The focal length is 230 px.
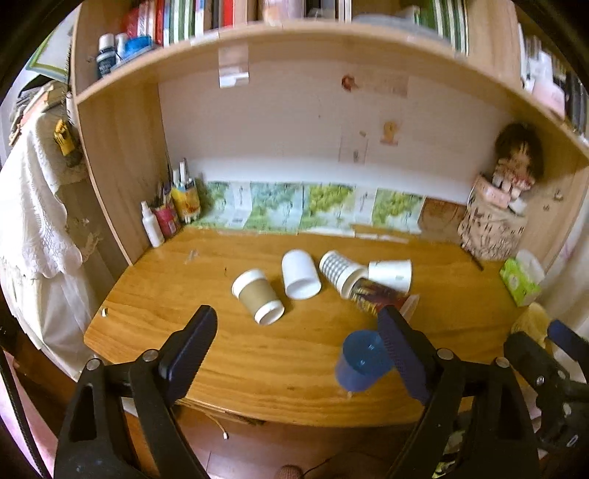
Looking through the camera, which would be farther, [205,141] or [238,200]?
[238,200]

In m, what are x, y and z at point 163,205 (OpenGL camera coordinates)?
(-0.354, 0.113, -0.528)

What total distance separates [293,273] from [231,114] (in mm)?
436

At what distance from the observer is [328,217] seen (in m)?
0.652

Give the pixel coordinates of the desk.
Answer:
[257, 368]

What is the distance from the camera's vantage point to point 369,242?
0.566 metres

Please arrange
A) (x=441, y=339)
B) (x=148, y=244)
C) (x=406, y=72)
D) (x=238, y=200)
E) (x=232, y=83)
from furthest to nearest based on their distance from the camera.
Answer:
(x=238, y=200), (x=148, y=244), (x=232, y=83), (x=406, y=72), (x=441, y=339)

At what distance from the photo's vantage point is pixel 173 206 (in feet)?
1.865

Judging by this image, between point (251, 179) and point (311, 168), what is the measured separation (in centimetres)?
17.3

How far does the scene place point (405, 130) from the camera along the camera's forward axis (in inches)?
18.45

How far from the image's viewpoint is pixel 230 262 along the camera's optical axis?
50.7 centimetres

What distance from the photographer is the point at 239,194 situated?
0.653 metres

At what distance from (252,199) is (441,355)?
646 mm

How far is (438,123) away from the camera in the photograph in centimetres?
43.2

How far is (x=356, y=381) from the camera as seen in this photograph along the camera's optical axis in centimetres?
24.9

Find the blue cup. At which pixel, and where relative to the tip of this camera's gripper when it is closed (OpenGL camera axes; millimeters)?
[363,364], offset (82, -106, -107)

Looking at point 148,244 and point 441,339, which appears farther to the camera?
point 148,244

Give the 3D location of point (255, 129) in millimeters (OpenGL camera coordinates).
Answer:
(-102, 303, -526)

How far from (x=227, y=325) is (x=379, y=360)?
266mm
